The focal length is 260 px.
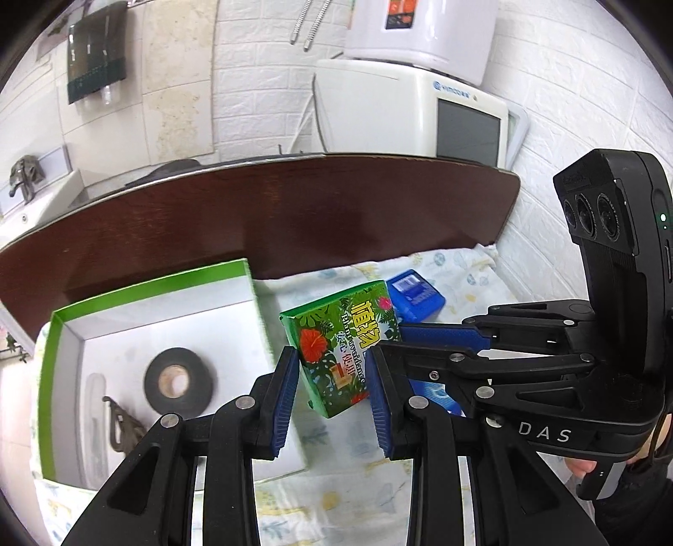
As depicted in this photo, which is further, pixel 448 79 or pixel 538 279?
pixel 538 279

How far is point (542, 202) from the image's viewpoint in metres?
0.329

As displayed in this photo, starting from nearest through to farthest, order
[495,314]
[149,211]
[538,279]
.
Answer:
1. [495,314]
2. [149,211]
3. [538,279]

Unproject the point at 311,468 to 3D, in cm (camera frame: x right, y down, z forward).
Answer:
(-2.1, 16.2, 19.0)

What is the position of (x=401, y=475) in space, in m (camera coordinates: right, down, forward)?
(0.063, 0.176, 0.189)

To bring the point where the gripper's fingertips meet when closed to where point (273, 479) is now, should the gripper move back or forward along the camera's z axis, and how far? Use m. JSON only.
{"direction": "forward", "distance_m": 0.046}

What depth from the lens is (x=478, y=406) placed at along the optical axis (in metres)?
0.069

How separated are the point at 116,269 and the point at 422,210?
1.209 feet

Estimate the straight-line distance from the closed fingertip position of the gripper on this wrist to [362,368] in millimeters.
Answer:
17

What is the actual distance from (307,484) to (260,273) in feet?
0.748

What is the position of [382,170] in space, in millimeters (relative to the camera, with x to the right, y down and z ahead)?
(50, -121, 246)

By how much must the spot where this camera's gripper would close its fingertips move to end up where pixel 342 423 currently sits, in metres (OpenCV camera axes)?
(0.007, 0.096, 0.092)

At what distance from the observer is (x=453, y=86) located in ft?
0.806

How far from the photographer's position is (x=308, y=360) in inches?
4.62

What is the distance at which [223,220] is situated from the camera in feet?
0.738

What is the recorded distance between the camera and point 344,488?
17.8 centimetres

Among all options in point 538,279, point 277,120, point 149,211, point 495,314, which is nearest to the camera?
point 495,314

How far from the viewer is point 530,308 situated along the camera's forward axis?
0.132 metres

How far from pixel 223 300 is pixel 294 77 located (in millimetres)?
638

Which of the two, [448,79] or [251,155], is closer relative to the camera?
[448,79]

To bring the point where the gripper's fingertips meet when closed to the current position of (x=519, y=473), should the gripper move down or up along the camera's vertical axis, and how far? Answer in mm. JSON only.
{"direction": "down", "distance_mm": 17}

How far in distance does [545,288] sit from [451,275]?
21.3 centimetres

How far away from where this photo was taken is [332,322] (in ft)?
0.412

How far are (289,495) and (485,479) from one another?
0.194 meters

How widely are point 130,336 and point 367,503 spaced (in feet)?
1.051

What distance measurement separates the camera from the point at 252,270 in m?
0.281
